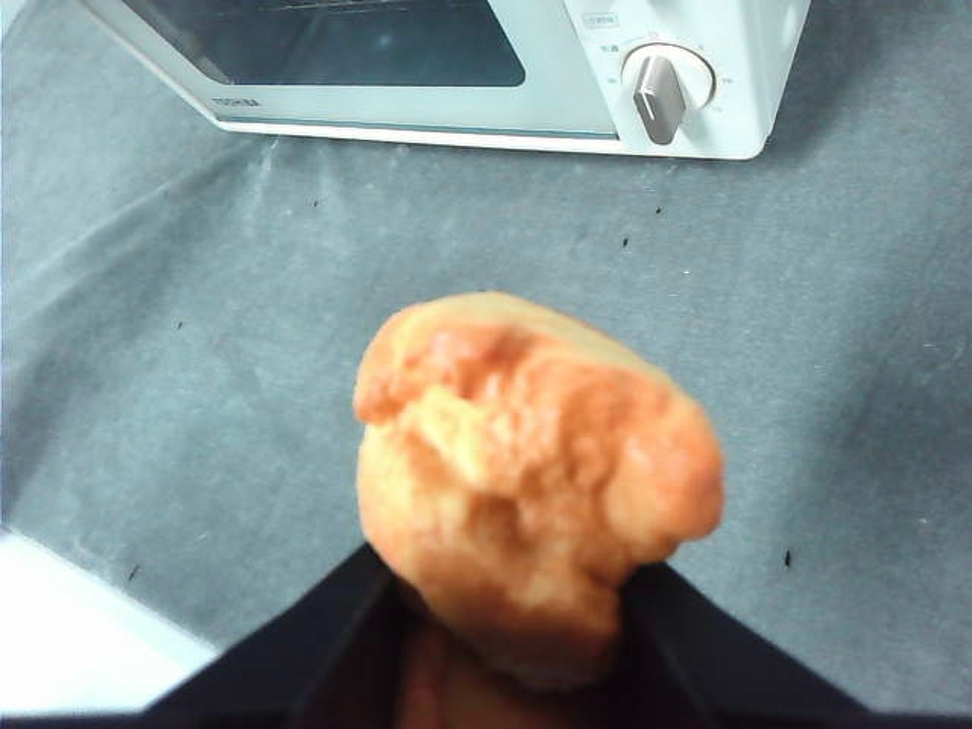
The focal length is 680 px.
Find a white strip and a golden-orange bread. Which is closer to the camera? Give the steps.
White strip: pixel (75, 653), depth ≈ 38.8 cm
Golden-orange bread: pixel (524, 471), depth ≈ 8.0 cm
Compare the depths: 8.0 < 38.8
Closer to the camera: golden-orange bread
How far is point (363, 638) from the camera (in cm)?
8.5
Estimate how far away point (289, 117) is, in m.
0.432
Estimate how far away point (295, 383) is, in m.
0.395
